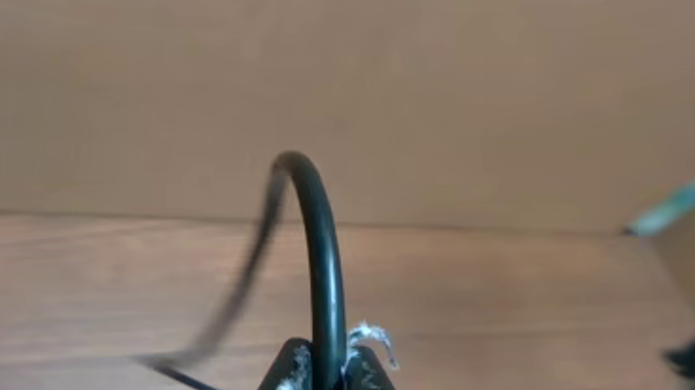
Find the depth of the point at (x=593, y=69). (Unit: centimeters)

72.2

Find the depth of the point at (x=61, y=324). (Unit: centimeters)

60.2

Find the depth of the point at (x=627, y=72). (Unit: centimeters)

74.3

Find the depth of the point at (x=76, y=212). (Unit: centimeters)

67.7

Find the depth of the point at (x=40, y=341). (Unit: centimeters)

58.5

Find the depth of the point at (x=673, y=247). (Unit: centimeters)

112.7

